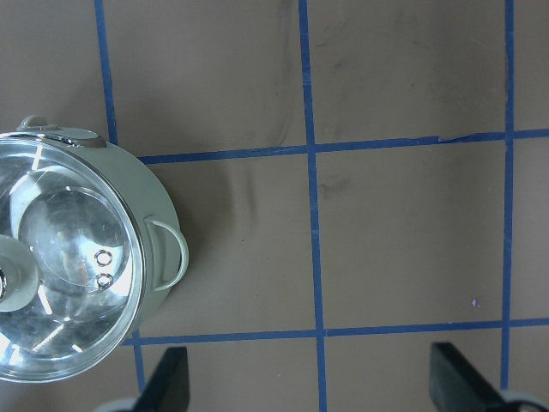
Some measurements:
What distance separates the surface at (355, 202) from the surface at (326, 63)?
roughly 17.0 cm
Quick one: depth of the surface at (326, 63)?
roughly 47.0 cm
What is the depth value of the surface at (376, 59)?
roughly 46.7 cm
What's the depth of the surface at (355, 202) in this frame?
roughly 49.0 cm
Depth reading at the surface at (309, 291)?
roughly 50.9 cm
camera to the surface at (122, 291) distance pls
roughly 42.5 cm
What distance separates the surface at (107, 305) from the camera?
roughly 42.5 cm
